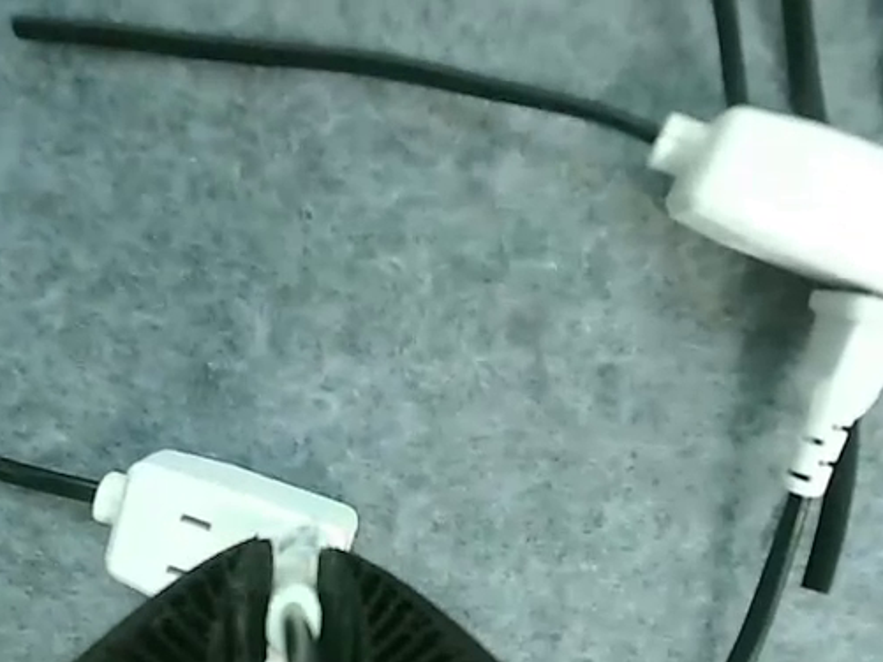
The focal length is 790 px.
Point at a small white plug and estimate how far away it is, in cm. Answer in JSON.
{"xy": [848, 365], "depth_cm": 14.2}
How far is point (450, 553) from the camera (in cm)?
17.8
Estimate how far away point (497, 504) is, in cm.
17.5
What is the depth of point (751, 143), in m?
0.133
